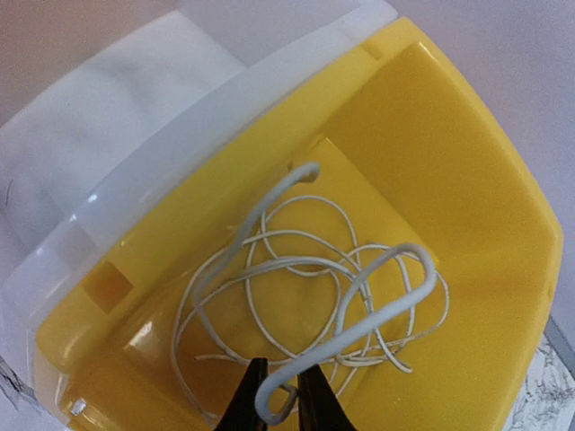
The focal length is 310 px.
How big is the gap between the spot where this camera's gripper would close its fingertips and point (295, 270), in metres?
0.048

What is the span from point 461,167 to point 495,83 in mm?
69

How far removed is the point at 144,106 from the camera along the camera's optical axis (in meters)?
0.135

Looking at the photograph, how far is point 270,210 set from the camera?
0.138 meters

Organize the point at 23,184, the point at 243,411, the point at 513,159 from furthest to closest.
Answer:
1. the point at 23,184
2. the point at 513,159
3. the point at 243,411

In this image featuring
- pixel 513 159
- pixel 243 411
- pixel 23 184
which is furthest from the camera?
pixel 23 184

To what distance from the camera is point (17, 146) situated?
0.110m

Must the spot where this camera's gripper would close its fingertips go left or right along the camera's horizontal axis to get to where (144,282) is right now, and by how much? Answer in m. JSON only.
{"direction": "left", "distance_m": 0.025}

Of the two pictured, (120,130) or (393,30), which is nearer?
(393,30)

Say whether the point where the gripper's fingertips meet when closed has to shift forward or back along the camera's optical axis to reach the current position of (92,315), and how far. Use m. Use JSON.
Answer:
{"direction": "back", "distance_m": 0.048}

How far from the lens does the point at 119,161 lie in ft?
0.413

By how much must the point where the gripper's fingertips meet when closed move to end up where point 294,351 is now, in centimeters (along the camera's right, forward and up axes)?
(0.5, 3.3, -0.9)

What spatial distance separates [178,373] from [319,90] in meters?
0.113

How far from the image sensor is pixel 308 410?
65 mm

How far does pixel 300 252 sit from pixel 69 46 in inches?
6.07

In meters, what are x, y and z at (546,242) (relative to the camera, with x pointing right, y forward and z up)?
(0.106, 0.092, -0.012)

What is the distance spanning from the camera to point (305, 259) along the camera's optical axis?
0.132 m

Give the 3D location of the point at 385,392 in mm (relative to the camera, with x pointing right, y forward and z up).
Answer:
(44, 110, -75)

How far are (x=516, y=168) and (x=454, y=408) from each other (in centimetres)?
8.6

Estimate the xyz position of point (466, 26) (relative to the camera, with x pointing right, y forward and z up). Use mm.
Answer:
(89, 110, 89)

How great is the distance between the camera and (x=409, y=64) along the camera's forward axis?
90 millimetres

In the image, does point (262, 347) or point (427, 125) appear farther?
point (262, 347)

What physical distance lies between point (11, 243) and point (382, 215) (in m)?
0.180

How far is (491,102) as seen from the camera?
0.434 ft

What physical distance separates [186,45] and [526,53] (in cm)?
17.6

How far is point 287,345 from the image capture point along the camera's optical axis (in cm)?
12.7

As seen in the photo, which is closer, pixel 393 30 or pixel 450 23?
pixel 393 30
